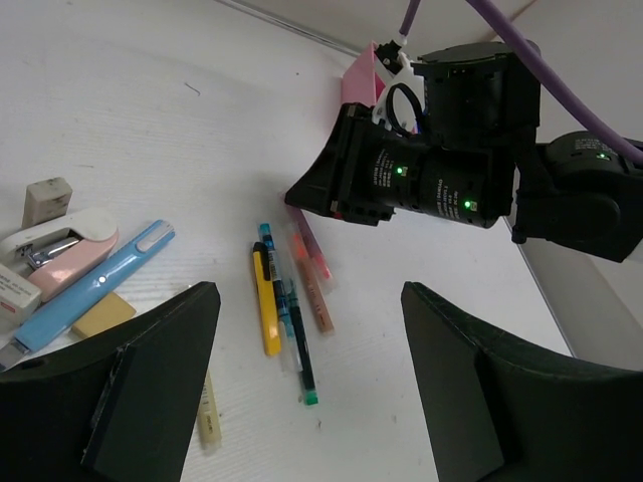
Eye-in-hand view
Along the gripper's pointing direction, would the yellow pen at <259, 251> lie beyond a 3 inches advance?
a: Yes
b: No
a
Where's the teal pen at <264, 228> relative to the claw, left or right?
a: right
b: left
b
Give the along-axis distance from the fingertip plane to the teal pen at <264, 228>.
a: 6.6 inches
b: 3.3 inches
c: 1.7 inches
a
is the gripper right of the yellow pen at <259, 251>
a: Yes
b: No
a
